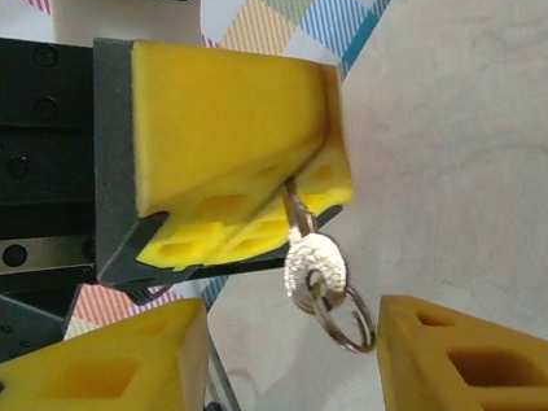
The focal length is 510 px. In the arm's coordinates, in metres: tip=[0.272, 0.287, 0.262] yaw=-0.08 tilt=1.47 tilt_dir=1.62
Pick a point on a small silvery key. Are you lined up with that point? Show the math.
Small silvery key: at (312, 271)
Spot straight below the gripper: below the picture
Gap right in the picture: about 0.011 m
Gap up in the picture: about 0.004 m
Picture right, in the arm's axes = (cos(yaw), sin(yaw)) = (cos(-0.08), sin(-0.08)) = (0.997, -0.080)
Picture up, in the arm's axes = (-sin(yaw), cos(yaw)) = (0.080, 0.997)
Move = gap right * picture right + gap up * picture up = 0.011 * (0.997, -0.080) + 0.004 * (0.080, 0.997) = (0.011, 0.003) m
Target = tip + move = (0.272, 0.287) + (0.011, 0.003) = (0.283, 0.290) m
Distance to move = sqrt(0.011^2 + 0.003^2) = 0.011 m
Lined up (within 0.02 m)? 0.011 < 0.02, so yes
